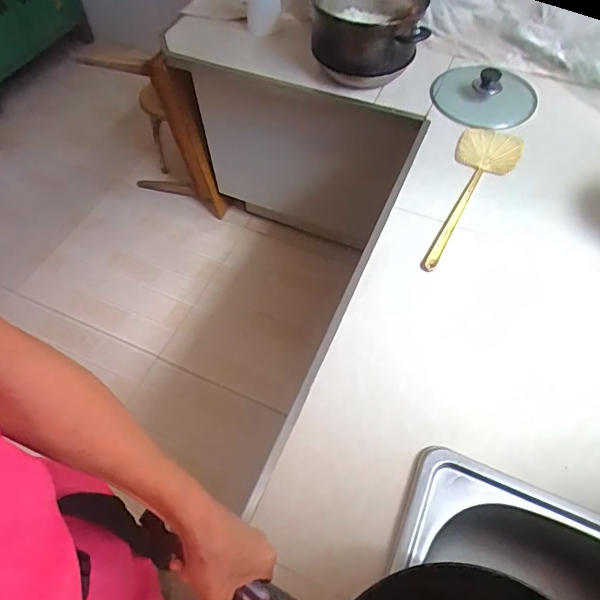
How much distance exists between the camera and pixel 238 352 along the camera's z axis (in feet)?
4.750

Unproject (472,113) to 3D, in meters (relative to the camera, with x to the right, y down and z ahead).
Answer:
(0.364, -0.391, 0.942)

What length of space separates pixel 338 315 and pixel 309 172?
800 mm

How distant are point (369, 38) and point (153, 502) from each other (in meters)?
0.897

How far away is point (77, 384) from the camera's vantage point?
13.19 inches

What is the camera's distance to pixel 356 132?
123.2cm

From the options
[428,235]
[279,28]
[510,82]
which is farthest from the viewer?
[279,28]

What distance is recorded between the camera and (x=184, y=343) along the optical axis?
147.3 cm

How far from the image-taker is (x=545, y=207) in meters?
0.804

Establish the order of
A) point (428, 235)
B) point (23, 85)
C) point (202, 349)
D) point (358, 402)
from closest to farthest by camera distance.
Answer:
point (358, 402)
point (428, 235)
point (202, 349)
point (23, 85)

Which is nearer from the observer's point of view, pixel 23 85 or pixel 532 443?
pixel 532 443

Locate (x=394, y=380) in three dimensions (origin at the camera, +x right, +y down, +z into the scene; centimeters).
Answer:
(13.7, 11.6, 64.6)

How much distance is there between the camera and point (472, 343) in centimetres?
67.4

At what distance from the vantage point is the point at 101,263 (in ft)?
5.236

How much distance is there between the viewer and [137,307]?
1.501 metres

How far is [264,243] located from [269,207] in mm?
148

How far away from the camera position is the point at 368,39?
2.913 ft

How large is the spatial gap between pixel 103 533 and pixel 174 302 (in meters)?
1.162

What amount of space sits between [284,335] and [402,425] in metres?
0.900

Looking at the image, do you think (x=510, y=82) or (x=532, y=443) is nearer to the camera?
(x=532, y=443)

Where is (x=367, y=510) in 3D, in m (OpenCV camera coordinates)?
(0.083, 0.261, 0.554)

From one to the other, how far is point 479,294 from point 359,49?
0.550 m

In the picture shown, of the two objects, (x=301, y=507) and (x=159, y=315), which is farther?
(x=159, y=315)
